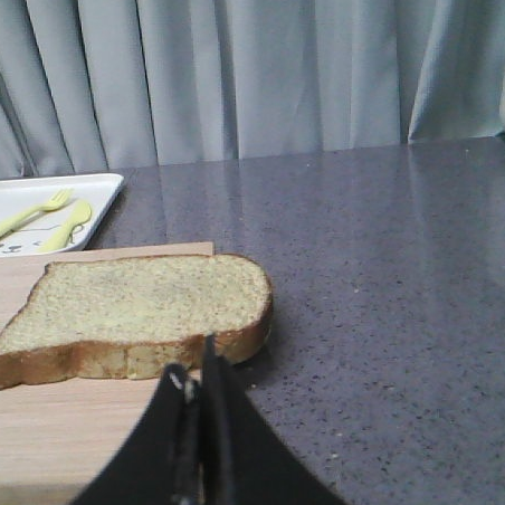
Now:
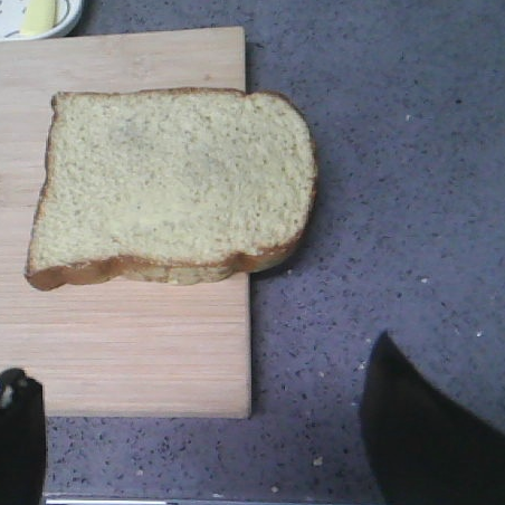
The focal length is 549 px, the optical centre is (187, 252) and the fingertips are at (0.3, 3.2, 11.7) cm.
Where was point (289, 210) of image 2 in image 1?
[246, 311]
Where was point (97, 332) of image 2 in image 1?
[44, 417]
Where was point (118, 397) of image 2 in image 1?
[53, 468]
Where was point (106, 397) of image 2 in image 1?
[39, 468]
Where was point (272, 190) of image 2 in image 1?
[230, 300]
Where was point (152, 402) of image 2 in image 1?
[90, 471]
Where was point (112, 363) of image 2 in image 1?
[52, 441]
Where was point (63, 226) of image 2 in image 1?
[31, 328]
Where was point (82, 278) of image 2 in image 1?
[39, 372]
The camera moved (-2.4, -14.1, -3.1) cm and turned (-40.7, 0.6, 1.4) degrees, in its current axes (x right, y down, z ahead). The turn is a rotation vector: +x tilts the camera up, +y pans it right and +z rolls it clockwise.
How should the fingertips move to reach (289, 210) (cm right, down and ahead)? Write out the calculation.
Match in image 1: (246, 311)
Lens distortion: small
With the camera's turn undone = (246, 311) rotated by (40.7, -0.6, -1.4) degrees = (248, -128)
Parallax in y = -128 − 210 = -338 px
Pixels from centre = -128 − 252 = -380 px
Depth = (focal length × move down − pixels from centre × move ahead) / parallax = (549 × (-14.1) − (-380) × (-3.1)) / (-338) = (-7740.9 − 1178) / (-338) = -8918.9 / (-338) = 26.4 cm
Right of the camera = (x − centre x) × depth / focal length = (289 − 187) × 26.4 / 549 = 4.9 cm
Down from the camera = (y − centre y) × depth / focal length = (210 − 252) × 26.4 / 549 = -2.0 cm
From the fingertips = (right, down, depth) − fingertips = (4.9, -2.0, 26.4) − (0.3, 3.2, 11.7) = (4.6, -5.2, 14.7) cm
Is that point where the fingertips would close? no
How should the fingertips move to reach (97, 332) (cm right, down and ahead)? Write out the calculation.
Match in image 1: (44, 417)
Lens distortion: small
With the camera's turn undone = (44, 417) rotated by (40.7, -0.6, -1.4) degrees = (30, 12)
Parallax in y = 12 − 332 = -320 px
Pixels from centre = 12 − 252 = -240 px
Depth = (focal length × move down − pixels from centre × move ahead) / parallax = (549 × (-14.1) − (-240) × (-3.1)) / (-320) = (-7740.9 − 744) / (-320) = -8484.9 / (-320) = 26.5 cm
Right of the camera = (x − centre x) × depth / focal length = (97 − 187) × 26.5 / 549 = -4.3 cm
Down from the camera = (y − centre y) × depth / focal length = (332 − 252) × 26.5 / 549 = 3.9 cm
From the fingertips = (right, down, depth) − fingertips = (-4.3, 3.9, 26.5) − (0.3, 3.2, 11.7) = (-4.6, 0.7, 14.8) cm
Is that point where the fingertips would close? no
